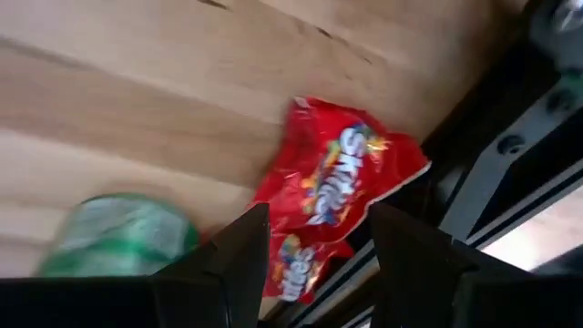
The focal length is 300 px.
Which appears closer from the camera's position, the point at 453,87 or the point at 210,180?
the point at 453,87

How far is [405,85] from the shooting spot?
0.12 metres

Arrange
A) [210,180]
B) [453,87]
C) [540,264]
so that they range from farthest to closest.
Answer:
[540,264], [210,180], [453,87]

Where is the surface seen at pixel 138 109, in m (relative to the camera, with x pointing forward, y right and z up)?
(0.120, -0.065, 0.022)

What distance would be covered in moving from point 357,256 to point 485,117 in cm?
10.5

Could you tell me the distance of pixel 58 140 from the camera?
0.13 meters

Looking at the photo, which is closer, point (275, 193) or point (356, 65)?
point (356, 65)

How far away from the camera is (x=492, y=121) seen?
11.5 cm

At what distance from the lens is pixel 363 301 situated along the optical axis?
0.24 metres

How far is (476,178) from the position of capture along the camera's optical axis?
12.6cm

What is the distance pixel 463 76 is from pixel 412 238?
7.8cm

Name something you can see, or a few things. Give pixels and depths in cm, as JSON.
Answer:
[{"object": "green can", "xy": [118, 238], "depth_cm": 13.4}]

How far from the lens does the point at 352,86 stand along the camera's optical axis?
11.8cm

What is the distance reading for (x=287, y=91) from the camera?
118 millimetres

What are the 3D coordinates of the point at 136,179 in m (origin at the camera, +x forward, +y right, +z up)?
(0.148, -0.081, -0.007)

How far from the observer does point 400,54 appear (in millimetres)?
110

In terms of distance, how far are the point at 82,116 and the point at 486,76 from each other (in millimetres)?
166
